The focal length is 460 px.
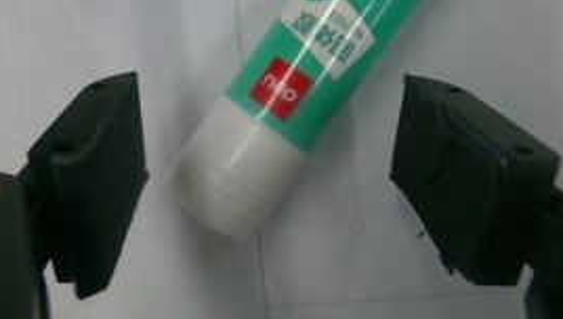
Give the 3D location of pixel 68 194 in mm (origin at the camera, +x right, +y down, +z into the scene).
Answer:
(-35, 6, 72)

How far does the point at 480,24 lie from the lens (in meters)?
0.120

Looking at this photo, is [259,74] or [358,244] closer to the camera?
[259,74]

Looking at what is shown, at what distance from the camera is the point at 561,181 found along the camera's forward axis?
124mm

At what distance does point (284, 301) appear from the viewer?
0.422 ft

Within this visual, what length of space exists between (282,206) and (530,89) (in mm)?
70

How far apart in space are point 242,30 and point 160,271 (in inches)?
2.80

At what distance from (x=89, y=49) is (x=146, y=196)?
0.044 metres

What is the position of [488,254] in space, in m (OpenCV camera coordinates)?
(0.036, 0.017, 0.083)

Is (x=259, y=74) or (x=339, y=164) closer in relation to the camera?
(x=259, y=74)

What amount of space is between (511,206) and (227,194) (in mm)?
56

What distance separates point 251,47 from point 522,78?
7.0cm

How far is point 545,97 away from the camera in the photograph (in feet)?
0.399

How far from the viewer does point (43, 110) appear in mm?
123

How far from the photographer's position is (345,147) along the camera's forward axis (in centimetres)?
12.4

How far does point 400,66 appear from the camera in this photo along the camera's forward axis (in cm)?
12.2

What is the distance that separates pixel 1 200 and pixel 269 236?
0.073 meters

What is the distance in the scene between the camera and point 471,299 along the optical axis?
12.8 centimetres

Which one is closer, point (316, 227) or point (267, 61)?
point (267, 61)

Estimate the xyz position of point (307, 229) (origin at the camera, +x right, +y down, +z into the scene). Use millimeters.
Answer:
(7, 19, 126)

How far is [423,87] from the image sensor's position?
0.102 m
